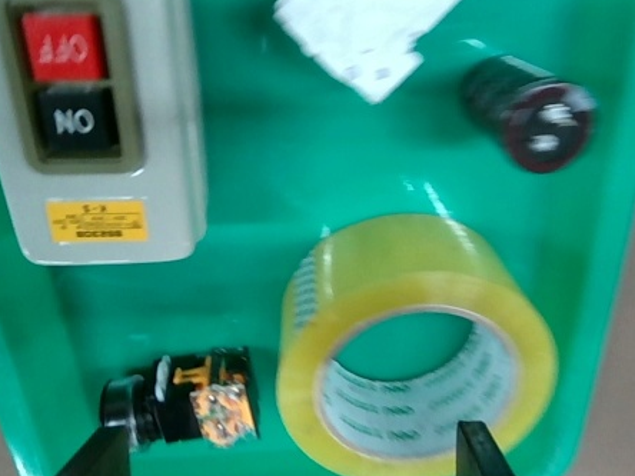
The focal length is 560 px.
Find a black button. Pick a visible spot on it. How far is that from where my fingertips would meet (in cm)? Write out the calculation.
Where the fingertips would meet: pixel (295, 434), depth ~ 16.4 cm
Black button: pixel (529, 112), depth ~ 17.2 cm
Forward = object depth - fingertip depth = 17.2 - 16.4 = 0.8 cm
Right of the fingertips ~ 7.2 cm
Down from the fingertips ~ -9.7 cm
Distance = sqrt(forward**2 + right**2 + down**2) = sqrt(0.8**2 + 7.2**2 + (-9.7)**2) = 12.1 cm
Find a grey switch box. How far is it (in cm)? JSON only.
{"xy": [83, 106], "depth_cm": 15.9}
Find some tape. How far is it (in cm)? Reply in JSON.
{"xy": [405, 260], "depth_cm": 20.7}
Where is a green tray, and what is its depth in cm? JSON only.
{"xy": [240, 248], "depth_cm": 24.2}
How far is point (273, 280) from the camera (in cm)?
25.0
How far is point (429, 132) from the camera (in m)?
0.224
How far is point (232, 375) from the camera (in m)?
0.250
